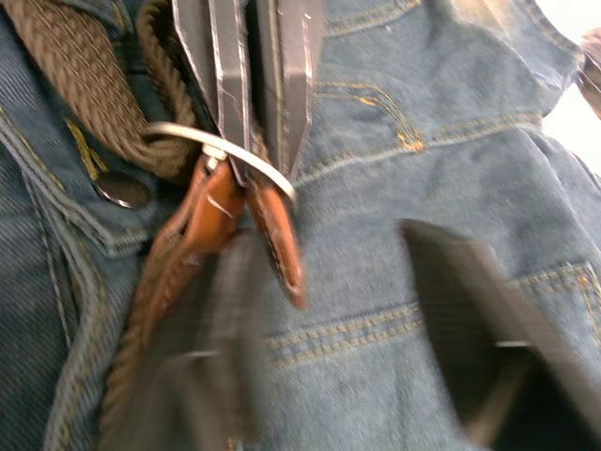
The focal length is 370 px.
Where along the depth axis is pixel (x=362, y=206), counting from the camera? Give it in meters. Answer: 0.164 m
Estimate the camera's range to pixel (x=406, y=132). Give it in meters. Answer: 0.196 m
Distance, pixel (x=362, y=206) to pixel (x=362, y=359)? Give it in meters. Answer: 0.064 m
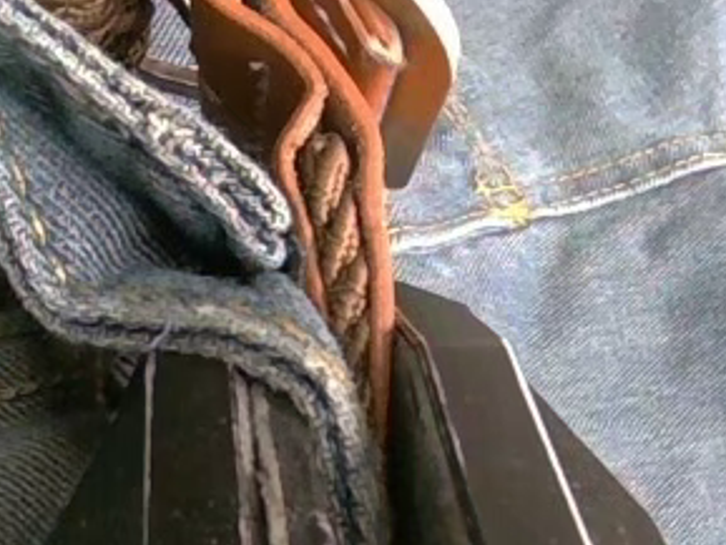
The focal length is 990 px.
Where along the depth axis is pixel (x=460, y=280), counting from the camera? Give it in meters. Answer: 0.165 m
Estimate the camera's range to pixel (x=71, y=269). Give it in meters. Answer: 0.077 m
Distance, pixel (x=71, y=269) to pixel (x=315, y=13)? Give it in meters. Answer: 0.032 m
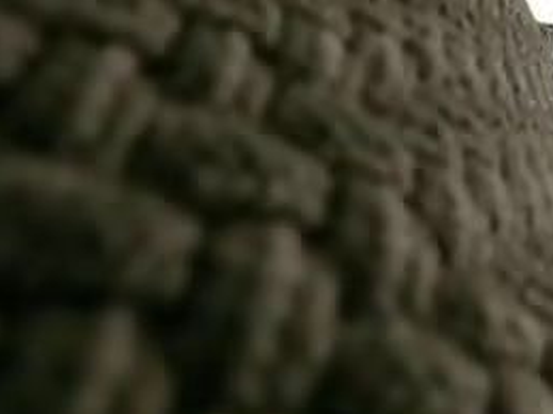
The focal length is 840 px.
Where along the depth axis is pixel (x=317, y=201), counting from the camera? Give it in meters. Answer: 0.052 m
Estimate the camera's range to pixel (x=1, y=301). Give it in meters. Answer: 0.046 m
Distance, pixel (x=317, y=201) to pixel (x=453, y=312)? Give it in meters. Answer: 0.011 m
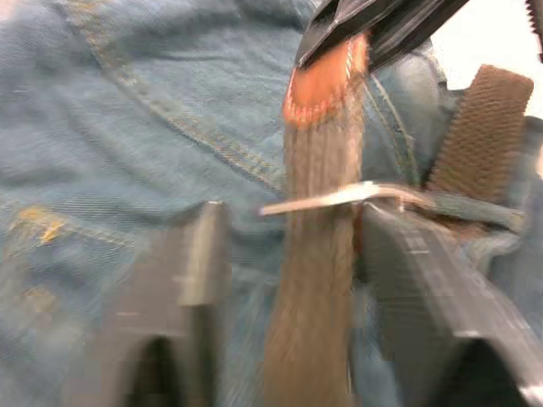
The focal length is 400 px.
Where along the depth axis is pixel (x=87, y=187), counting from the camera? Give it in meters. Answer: 0.182 m
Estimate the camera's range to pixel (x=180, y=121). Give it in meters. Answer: 0.210 m
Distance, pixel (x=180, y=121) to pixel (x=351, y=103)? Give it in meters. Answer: 0.122 m
